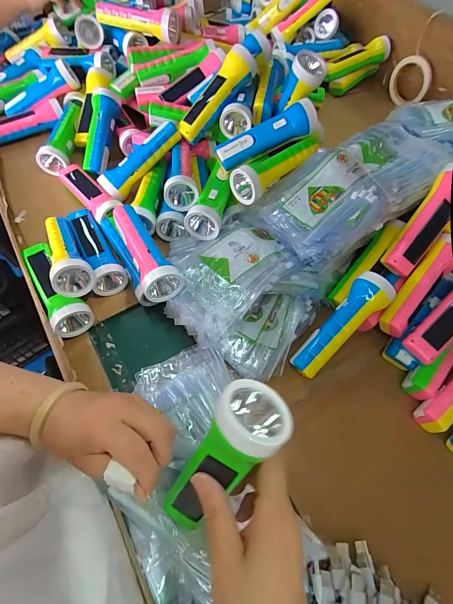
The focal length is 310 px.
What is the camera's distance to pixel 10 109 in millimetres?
655

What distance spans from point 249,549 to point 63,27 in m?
1.049

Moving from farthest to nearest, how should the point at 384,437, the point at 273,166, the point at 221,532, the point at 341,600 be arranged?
the point at 273,166 → the point at 384,437 → the point at 341,600 → the point at 221,532

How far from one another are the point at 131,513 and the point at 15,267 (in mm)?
1273

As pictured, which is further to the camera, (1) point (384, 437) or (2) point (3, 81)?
(2) point (3, 81)

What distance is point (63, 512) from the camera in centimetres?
27.4

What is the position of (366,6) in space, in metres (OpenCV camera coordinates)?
(0.319, -0.674, 0.703)

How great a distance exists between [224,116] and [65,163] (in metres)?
0.312

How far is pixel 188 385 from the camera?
0.393m

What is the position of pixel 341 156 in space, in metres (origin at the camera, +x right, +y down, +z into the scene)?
(0.172, -0.218, 0.460)

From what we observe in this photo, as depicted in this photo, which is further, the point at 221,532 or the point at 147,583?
the point at 147,583

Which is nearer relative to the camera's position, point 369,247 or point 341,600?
point 341,600

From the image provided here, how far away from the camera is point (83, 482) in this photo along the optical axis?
1.006 ft

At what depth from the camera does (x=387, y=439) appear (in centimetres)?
41.6

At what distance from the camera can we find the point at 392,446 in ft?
1.354

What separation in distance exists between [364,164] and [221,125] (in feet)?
0.814

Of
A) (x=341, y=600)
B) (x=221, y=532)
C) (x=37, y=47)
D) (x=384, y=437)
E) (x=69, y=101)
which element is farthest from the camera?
(x=37, y=47)

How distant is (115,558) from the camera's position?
288mm

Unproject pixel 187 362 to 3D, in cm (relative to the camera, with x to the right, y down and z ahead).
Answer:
(-5.1, 8.1, 41.1)

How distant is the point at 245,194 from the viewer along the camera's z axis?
18.55 inches

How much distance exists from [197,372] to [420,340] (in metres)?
0.296

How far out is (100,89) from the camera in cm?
62.3

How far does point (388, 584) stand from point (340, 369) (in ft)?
0.753
